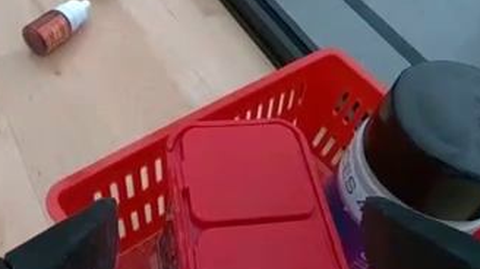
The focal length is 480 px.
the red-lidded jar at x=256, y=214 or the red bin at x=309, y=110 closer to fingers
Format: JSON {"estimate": "red-lidded jar"}
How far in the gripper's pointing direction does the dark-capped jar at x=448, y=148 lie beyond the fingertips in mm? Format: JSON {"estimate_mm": 19}
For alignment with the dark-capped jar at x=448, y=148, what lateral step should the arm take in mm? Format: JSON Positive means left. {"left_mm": -57}
